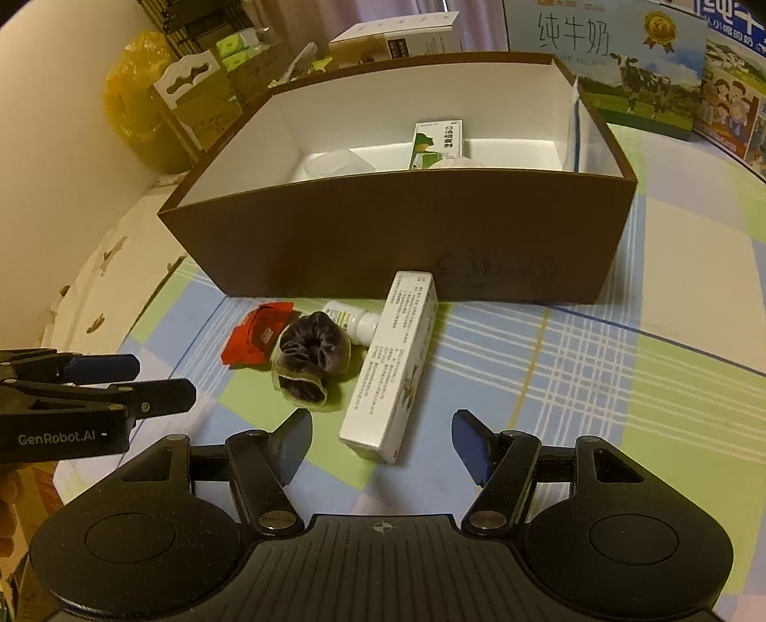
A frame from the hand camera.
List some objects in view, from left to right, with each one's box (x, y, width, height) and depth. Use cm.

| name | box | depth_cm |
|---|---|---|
| yellow plastic bag | [103, 31, 89, 142] | 94.3 |
| white wooden chair | [153, 50, 68, 102] | 96.9 |
| brown open box | [159, 53, 478, 250] | 20.4 |
| red plastic packet | [221, 302, 72, 64] | 27.1 |
| brown open box | [228, 41, 65, 67] | 88.5 |
| white plastic bottle | [322, 300, 59, 47] | 25.3 |
| white cardboard box | [330, 11, 134, 47] | 34.4 |
| white cardboard box | [339, 271, 99, 192] | 19.8 |
| white cardboard box | [409, 120, 54, 50] | 34.6 |

